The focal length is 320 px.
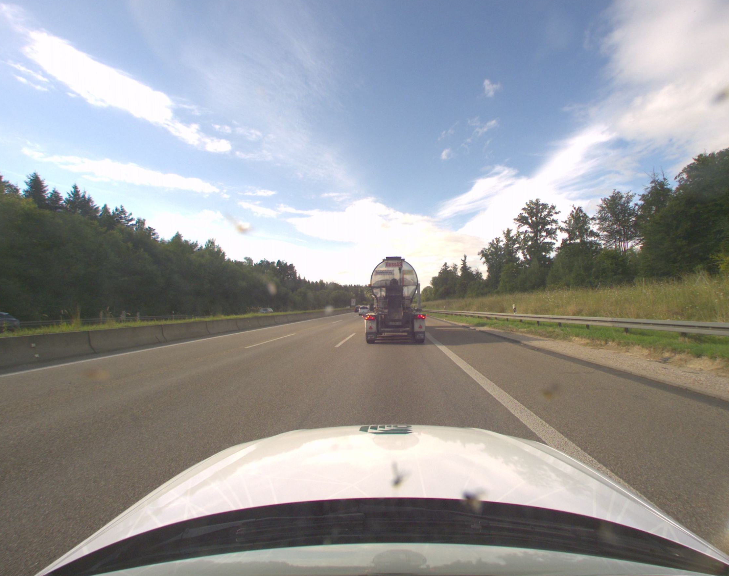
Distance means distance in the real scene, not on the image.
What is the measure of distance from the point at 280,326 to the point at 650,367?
23028 mm

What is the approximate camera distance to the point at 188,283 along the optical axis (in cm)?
5058

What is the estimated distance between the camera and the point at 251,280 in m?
71.7

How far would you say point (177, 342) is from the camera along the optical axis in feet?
48.3

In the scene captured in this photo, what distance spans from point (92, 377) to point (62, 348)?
4704mm

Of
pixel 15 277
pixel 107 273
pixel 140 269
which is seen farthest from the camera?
pixel 140 269

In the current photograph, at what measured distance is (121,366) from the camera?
28.8ft

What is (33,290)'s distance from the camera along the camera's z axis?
3130 cm

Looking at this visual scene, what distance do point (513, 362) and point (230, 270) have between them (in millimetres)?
64306

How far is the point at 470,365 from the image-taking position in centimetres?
770

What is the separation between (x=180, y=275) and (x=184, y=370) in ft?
163

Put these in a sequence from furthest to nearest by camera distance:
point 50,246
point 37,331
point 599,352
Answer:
point 50,246
point 37,331
point 599,352

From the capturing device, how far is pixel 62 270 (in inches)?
1383

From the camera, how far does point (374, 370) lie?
7.58 metres

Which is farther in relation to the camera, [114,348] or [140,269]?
[140,269]

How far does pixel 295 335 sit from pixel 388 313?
687cm

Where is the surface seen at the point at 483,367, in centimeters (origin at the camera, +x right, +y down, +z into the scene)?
(290, 190, 750)

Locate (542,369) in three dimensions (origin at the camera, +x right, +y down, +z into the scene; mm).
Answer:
(4161, 1864, 7114)

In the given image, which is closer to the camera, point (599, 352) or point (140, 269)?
point (599, 352)

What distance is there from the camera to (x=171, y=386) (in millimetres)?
6355

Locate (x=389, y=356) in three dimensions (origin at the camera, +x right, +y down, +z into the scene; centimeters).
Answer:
(78, 202, 934)

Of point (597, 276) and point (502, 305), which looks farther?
point (597, 276)

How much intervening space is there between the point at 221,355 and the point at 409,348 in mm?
6178
